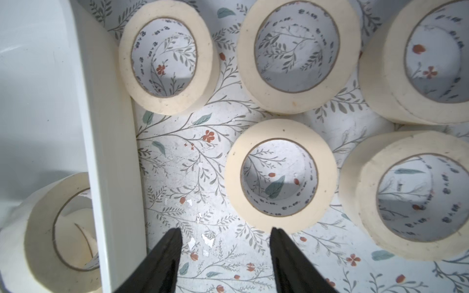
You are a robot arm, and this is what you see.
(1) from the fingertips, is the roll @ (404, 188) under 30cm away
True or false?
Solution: true
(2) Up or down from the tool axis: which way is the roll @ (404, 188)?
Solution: down
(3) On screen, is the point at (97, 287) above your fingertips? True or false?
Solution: false
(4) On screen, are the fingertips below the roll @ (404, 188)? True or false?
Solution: true
